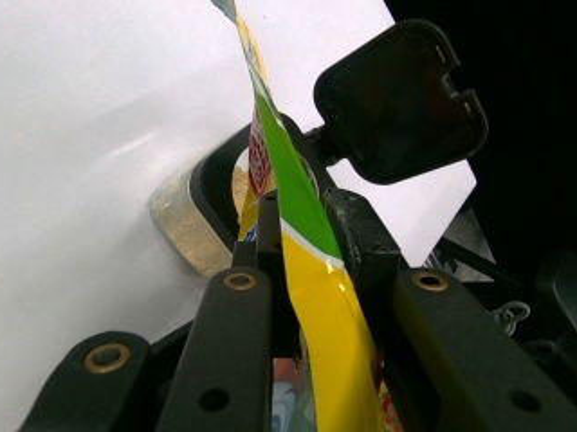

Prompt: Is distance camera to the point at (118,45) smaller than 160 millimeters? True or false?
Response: false

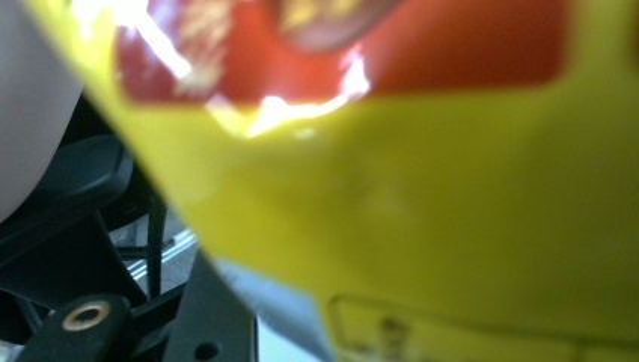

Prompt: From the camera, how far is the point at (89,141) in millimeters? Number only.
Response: 273

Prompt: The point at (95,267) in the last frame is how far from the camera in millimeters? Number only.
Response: 282

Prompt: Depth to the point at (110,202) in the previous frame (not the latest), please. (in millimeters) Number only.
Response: 231

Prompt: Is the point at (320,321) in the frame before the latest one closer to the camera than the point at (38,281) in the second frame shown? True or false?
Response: true

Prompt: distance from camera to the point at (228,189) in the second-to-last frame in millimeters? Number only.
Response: 189

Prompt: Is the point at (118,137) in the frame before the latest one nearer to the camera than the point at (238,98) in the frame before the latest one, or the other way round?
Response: point at (118,137) in the frame before the latest one

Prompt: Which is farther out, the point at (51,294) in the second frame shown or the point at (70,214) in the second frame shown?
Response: point at (51,294) in the second frame shown

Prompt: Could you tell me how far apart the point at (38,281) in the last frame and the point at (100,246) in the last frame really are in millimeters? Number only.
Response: 46

